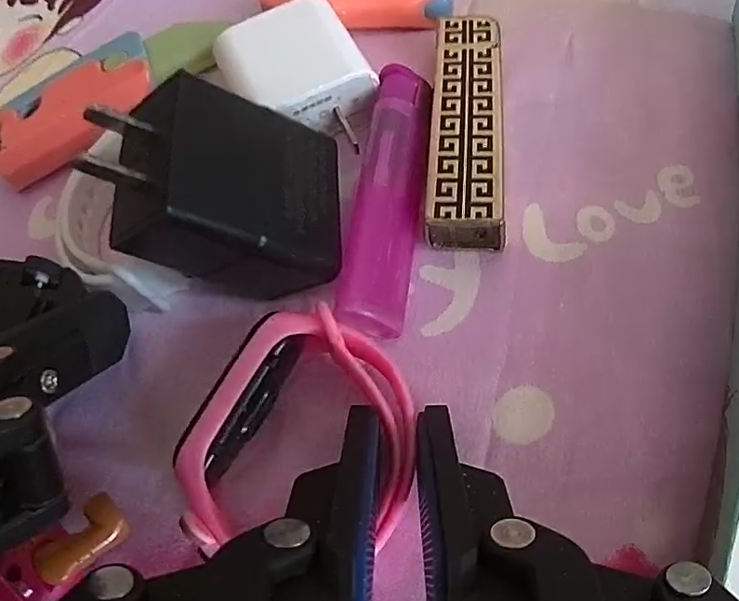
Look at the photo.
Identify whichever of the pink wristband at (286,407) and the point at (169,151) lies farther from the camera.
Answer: The pink wristband at (286,407).
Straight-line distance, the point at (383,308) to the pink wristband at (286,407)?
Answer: About 34 millimetres.
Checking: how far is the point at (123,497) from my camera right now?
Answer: About 132 millimetres.
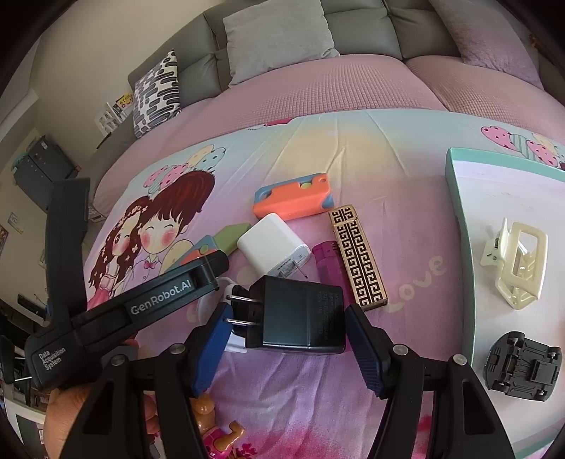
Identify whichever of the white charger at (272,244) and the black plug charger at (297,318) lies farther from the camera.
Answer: The white charger.
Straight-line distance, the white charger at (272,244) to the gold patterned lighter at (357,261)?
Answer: About 61 millimetres.
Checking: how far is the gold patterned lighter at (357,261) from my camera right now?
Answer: About 138 millimetres.
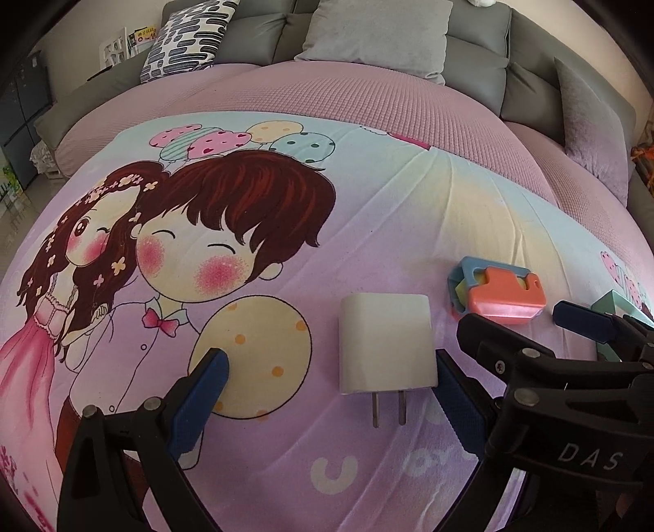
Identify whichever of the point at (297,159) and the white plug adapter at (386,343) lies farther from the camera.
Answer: The point at (297,159).
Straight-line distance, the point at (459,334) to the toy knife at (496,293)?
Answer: About 38 millimetres.
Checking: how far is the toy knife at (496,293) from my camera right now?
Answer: About 116 millimetres.
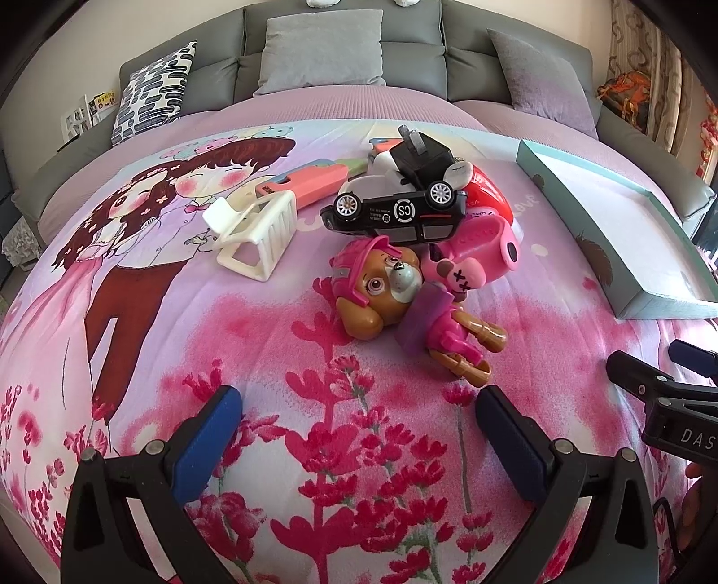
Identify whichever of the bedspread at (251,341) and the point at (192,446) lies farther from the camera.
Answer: The bedspread at (251,341).
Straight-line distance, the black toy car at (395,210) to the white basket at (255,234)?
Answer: About 68 millimetres.
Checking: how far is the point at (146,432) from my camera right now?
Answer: About 89 millimetres.
